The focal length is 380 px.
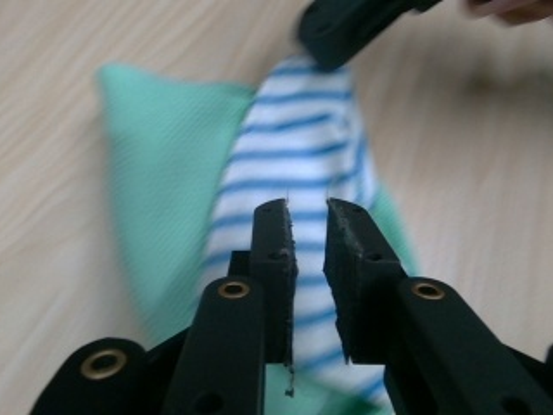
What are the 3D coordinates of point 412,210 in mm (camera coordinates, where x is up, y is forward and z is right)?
(-1, 196, 71)

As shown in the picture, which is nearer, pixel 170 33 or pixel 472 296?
pixel 472 296

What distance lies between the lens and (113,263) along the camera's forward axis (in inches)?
6.24

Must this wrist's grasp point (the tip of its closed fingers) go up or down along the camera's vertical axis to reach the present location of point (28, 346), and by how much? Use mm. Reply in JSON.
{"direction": "down", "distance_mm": 45}

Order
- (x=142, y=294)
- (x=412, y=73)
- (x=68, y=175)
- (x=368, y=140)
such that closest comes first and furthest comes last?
(x=142, y=294) < (x=68, y=175) < (x=368, y=140) < (x=412, y=73)

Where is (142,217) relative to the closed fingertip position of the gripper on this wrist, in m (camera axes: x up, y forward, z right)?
(0.003, 0.046, -0.066)

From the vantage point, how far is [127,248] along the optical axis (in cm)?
15.7

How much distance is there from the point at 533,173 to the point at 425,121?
0.07m

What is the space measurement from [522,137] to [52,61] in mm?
277

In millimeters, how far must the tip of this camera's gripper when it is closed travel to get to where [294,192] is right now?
62

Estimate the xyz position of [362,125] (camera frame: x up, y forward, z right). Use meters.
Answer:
(0.047, 0.215, 0.049)

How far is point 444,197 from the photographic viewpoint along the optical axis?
20.3 cm

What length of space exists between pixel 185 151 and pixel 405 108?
13.6cm

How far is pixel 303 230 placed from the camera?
0.17 metres

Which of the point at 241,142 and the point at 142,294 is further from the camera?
the point at 241,142

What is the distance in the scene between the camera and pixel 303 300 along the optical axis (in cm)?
15.6

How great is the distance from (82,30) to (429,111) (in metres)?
0.21

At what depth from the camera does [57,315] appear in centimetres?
14.6

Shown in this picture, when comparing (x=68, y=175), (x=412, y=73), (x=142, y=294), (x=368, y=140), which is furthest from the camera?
(x=412, y=73)

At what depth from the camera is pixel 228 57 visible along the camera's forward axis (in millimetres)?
221

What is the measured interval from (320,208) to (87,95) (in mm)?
133

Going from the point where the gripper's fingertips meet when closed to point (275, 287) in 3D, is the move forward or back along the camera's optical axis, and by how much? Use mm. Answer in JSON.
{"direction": "back", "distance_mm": 40}

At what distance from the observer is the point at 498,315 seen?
178 millimetres

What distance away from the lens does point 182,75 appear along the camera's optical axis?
0.21 meters

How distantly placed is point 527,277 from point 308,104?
5.58 inches

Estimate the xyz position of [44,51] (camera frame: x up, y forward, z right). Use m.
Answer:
(0.085, 0.201, -0.126)

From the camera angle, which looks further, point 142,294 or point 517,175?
point 517,175
